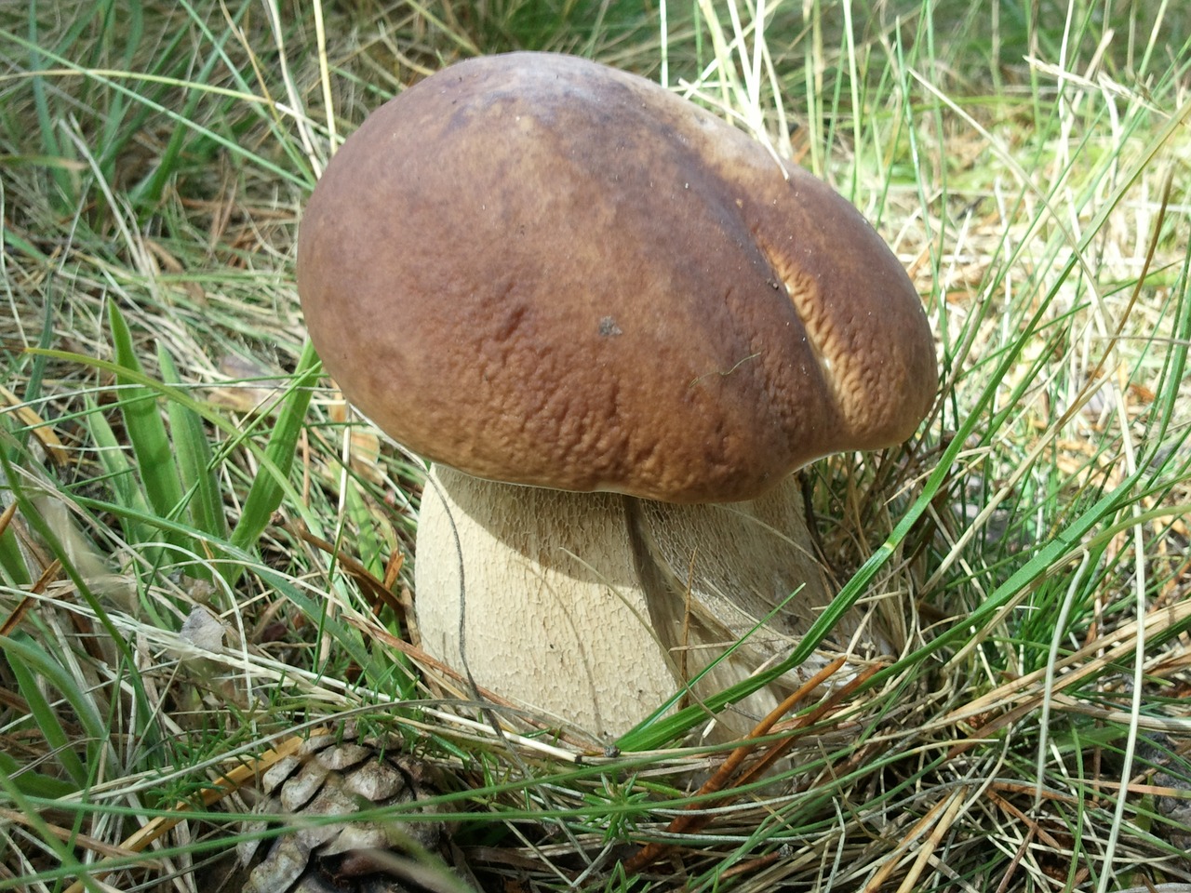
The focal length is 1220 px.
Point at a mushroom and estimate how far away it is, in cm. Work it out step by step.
Location: (608, 377)
Opposite edges: (469, 62), (751, 724)
Size in the image = √((751 - 469)² + (724 - 62)²) = 720 px
Actual size ≈ 11.6 cm
Distance = focal length · actual size / size in the image = 1220 · 11.6 / 720 = 19.7 cm
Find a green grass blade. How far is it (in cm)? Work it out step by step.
Location: (276, 456)
Opposite edges: (231, 580), (313, 347)
Size in the image = √((313 - 231)² + (580 - 347)²) = 247 px
Actual size ≈ 5.1 cm
Distance = focal length · actual size / size in the image = 1220 · 5.1 / 247 = 25.2 cm
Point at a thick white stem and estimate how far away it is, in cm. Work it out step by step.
Location: (615, 595)
Opposite edges: (415, 581), (886, 638)
Size in the image = √((886 - 415)² + (638 - 581)²) = 474 px
Actual size ≈ 8.7 cm
Distance = focal length · actual size / size in the image = 1220 · 8.7 / 474 = 22.4 cm
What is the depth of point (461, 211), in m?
0.19
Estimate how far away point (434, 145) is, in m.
0.19
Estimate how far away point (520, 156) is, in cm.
19.0
